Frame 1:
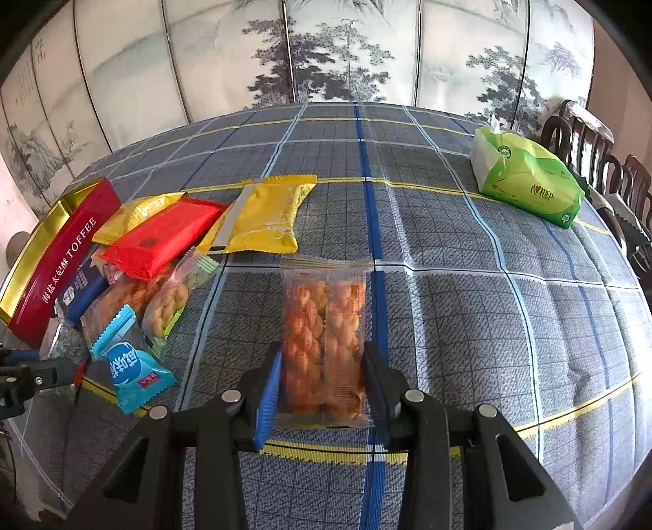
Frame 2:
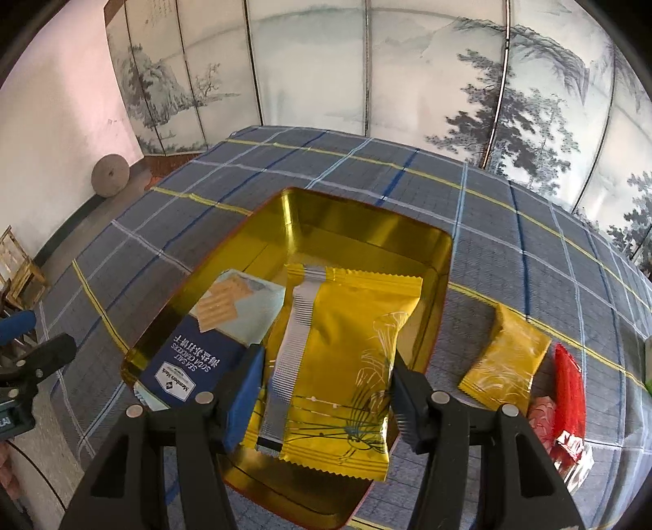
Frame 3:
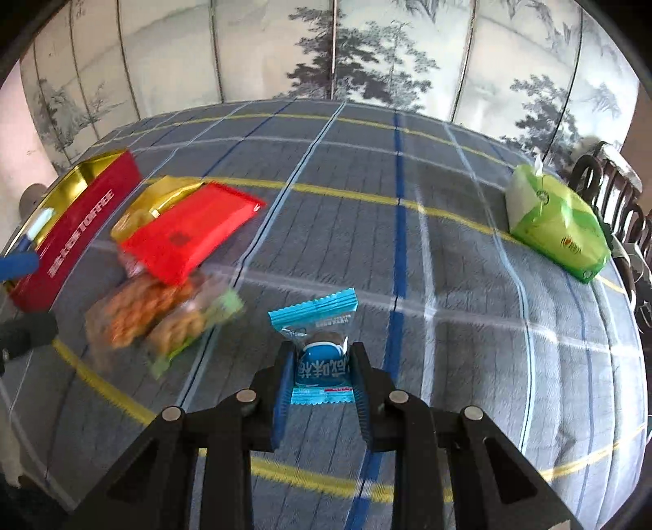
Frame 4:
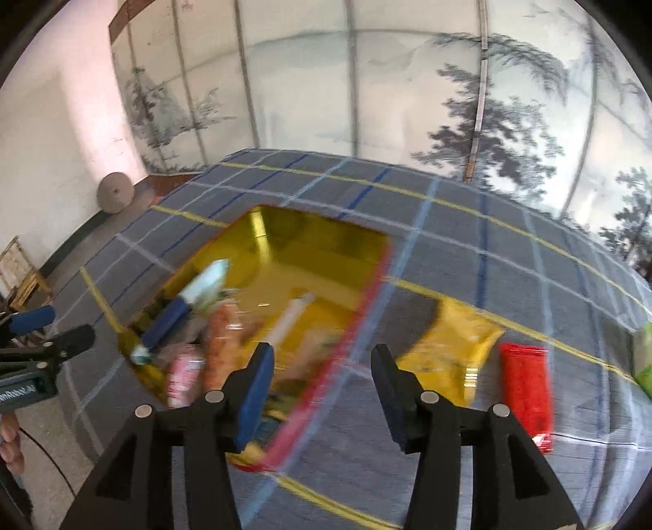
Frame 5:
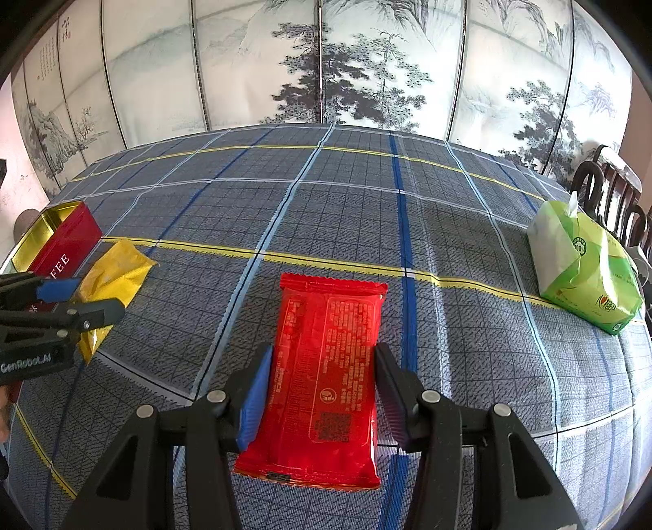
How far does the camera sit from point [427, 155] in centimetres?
31.0 cm

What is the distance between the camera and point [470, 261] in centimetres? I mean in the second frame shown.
24.1 cm

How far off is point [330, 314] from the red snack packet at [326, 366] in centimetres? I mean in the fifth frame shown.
2.7 cm

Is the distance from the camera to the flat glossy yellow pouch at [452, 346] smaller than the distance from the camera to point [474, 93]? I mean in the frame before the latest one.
Yes

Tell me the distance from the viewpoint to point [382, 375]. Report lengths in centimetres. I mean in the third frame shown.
9.1 cm

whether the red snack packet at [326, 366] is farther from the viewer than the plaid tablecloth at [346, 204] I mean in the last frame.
No

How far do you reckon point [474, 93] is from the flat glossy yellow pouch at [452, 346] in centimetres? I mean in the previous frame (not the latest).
88.1 cm

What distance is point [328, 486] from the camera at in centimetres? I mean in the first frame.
8.6 cm

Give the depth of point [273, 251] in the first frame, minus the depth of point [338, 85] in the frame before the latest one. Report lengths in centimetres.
-61.9 cm

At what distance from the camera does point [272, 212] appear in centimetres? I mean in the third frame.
20.2 cm

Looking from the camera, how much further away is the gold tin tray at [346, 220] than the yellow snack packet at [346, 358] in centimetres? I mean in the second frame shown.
14.6 cm

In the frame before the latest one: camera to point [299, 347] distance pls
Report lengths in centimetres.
18.5 cm

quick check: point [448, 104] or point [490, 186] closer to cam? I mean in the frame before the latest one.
Point [448, 104]

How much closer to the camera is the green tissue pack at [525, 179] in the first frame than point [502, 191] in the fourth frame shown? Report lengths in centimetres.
57.4 cm

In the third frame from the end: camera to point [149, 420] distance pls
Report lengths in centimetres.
10.3 cm

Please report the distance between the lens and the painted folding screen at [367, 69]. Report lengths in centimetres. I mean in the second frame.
66.6 cm

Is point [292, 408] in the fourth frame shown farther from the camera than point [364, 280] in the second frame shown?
Yes

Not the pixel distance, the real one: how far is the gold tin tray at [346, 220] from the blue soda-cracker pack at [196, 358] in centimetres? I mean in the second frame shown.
18.6 cm

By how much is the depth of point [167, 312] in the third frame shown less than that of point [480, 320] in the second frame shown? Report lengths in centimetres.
6.7 cm

